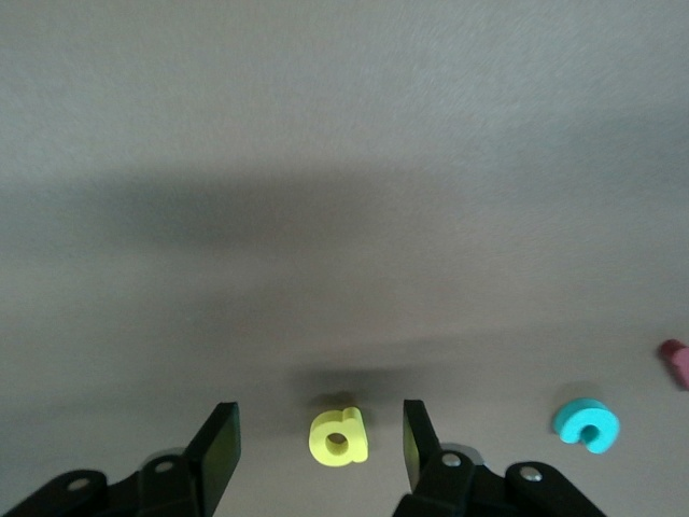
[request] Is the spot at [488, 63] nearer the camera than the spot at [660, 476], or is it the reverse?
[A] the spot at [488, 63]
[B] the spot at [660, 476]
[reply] A
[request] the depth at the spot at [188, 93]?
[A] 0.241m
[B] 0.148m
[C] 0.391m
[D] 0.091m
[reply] B
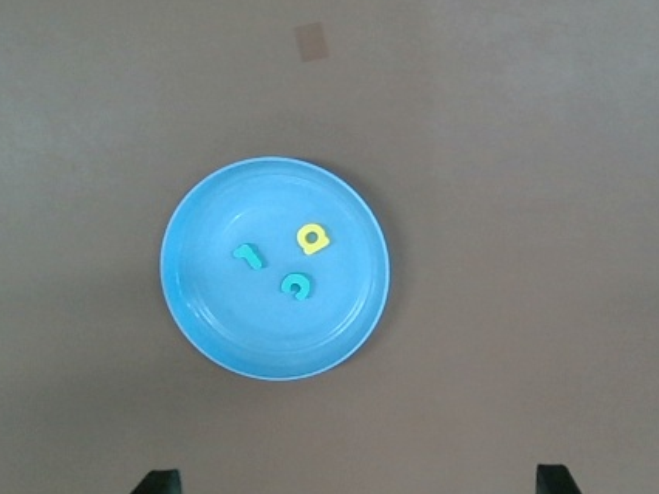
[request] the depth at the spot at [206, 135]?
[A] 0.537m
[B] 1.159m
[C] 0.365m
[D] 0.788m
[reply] A
